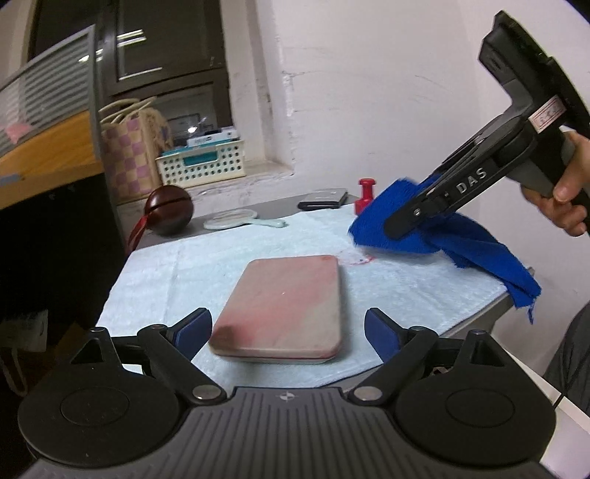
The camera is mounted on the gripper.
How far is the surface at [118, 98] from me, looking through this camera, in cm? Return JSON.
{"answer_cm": 112.2}
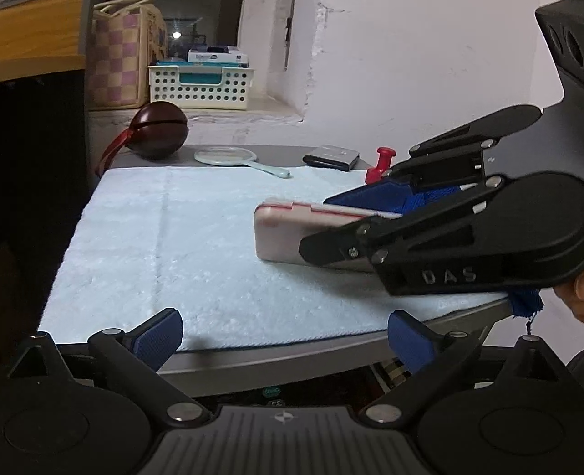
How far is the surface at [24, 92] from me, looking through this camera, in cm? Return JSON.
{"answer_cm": 43.8}
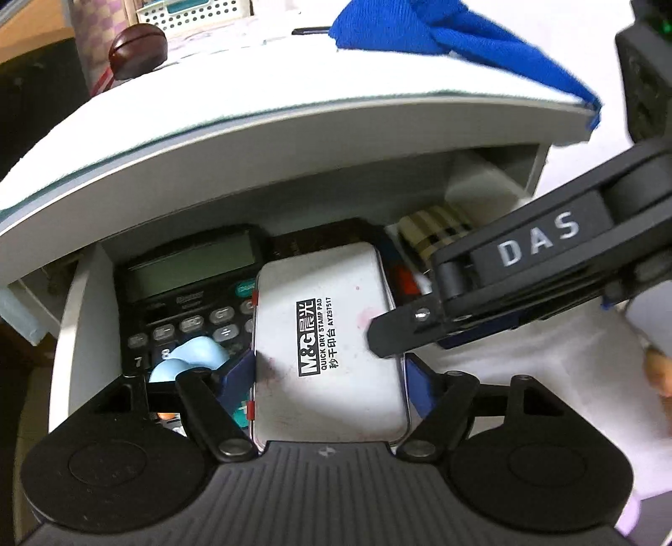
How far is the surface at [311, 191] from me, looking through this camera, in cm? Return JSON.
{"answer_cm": 22.3}
